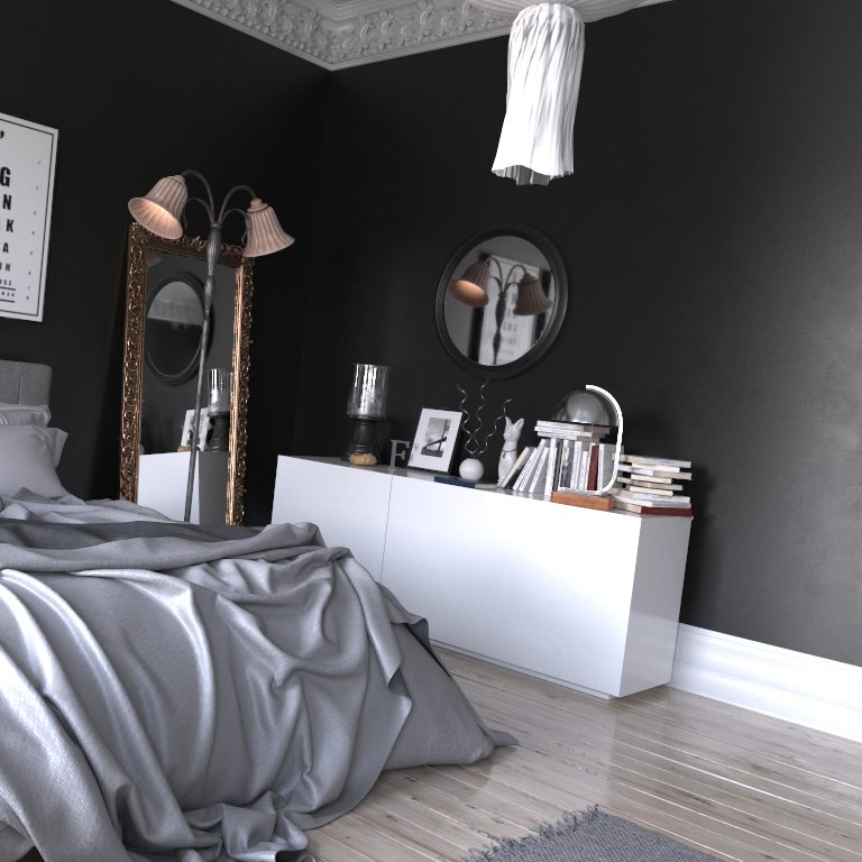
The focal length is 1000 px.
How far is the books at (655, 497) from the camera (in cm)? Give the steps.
Edge pixels: (610, 493), (690, 499)
Real span ≈ 39.8 cm
Span in pixels = √((690 - 610)² + (499 - 493)²) = 80 px
Distance from the camera = focal length × real span / span in pixels = 1000 × 39.8 / 80 = 497.5 cm
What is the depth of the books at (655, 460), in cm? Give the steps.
Edge pixels: (620, 458), (690, 465)
Real span ≈ 35.0 cm
Span in pixels = √((690 - 620)² + (465 - 458)²) = 70 px
Distance from the camera = focal length × real span / span in pixels = 1000 × 35.0 / 70 = 500.0 cm
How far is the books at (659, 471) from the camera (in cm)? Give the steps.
Edge pixels: (619, 468), (690, 474)
Real span ≈ 35.7 cm
Span in pixels = √((690 - 619)² + (474 - 468)²) = 71 px
Distance from the camera = focal length × real span / span in pixels = 1000 × 35.7 / 71 = 502.8 cm
